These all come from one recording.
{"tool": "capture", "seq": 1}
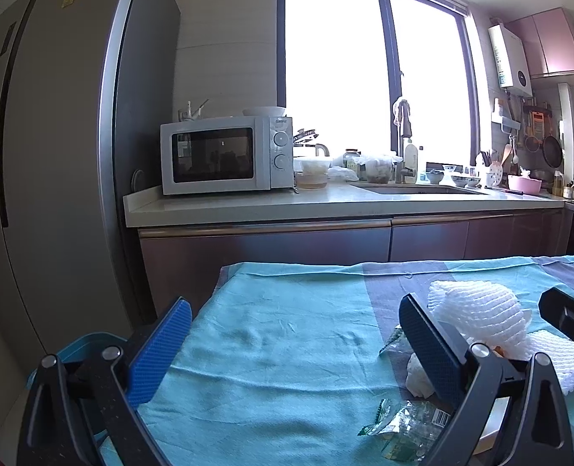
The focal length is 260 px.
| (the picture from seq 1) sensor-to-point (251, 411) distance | 7.1 inches |
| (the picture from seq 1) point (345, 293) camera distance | 14.9 inches |
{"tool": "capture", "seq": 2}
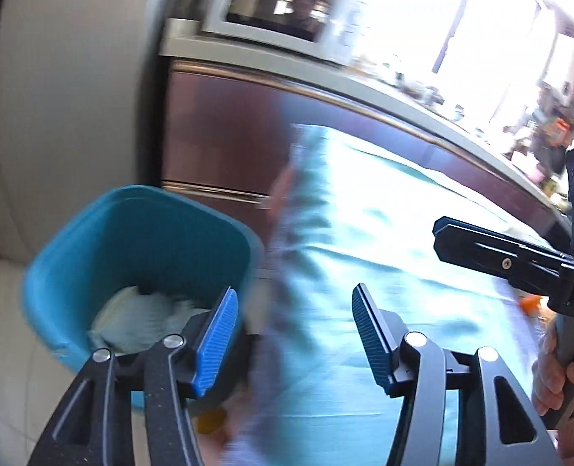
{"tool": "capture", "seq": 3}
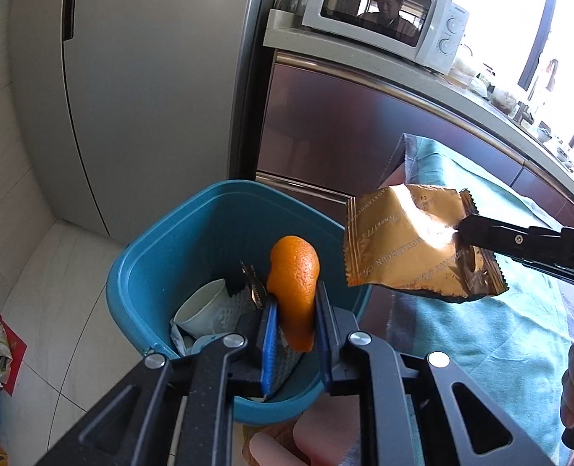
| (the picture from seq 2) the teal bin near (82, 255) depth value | 8.1 inches |
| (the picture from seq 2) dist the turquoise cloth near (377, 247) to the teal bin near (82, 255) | 11.3 inches |
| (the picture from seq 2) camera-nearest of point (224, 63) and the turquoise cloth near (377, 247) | the turquoise cloth near (377, 247) |
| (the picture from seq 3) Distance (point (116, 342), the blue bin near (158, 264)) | 28.0 inches |
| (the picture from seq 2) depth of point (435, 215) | 11.8 inches |
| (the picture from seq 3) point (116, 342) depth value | 26.4 inches |
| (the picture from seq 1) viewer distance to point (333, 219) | 26.9 inches |
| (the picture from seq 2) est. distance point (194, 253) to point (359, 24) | 29.5 inches |
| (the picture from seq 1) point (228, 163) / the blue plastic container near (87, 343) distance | 25.9 inches |
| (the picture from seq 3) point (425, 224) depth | 5.2 inches |
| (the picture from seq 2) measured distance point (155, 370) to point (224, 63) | 21.7 inches |
